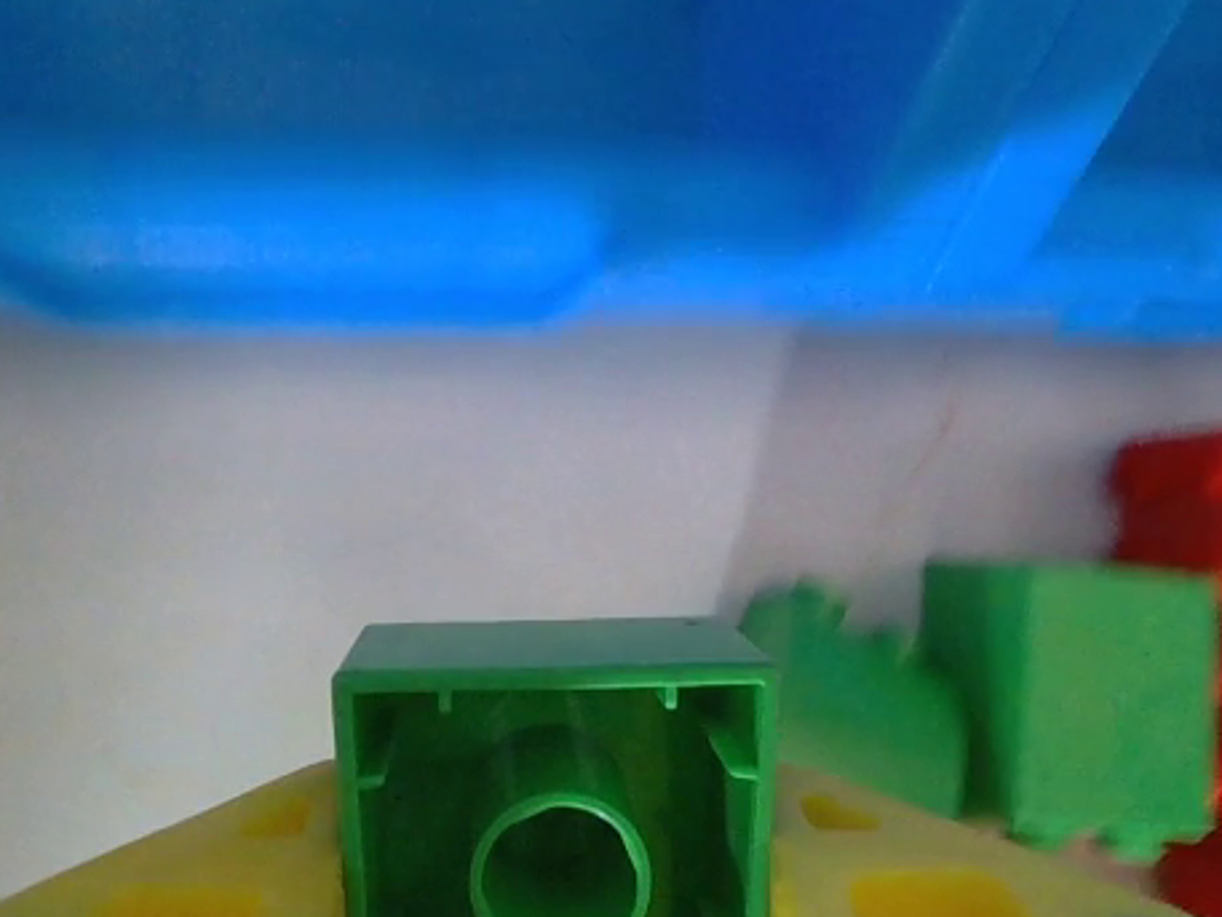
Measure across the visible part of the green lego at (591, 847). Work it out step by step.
Real span ~ 2.9 cm
Edges: (343, 847), (768, 847)
Span in the image = 768 - 343 = 425 px
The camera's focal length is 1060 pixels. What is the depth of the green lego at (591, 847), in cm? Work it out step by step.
Distance = focal length * real span / span in the image = 1060 * 2.9 / 425 = 7.2 cm
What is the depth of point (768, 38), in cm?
15.4
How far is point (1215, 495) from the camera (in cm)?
16.9
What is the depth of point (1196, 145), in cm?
20.0
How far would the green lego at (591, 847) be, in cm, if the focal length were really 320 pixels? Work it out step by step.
Distance = focal length * real span / span in the image = 320 * 2.9 / 425 = 2.2 cm
